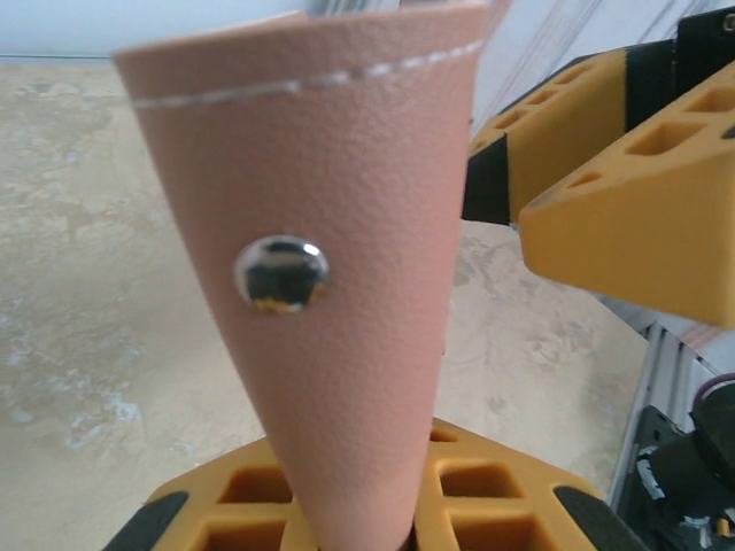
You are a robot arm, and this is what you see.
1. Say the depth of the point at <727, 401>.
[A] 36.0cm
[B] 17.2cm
A
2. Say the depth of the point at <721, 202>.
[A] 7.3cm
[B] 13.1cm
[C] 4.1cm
A
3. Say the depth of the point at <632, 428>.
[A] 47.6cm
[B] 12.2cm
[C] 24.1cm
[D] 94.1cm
A
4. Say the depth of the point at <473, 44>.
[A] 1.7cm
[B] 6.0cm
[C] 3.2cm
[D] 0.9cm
C
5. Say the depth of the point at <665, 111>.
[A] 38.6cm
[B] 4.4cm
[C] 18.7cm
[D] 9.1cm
D
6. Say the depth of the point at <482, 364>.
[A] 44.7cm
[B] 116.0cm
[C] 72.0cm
A
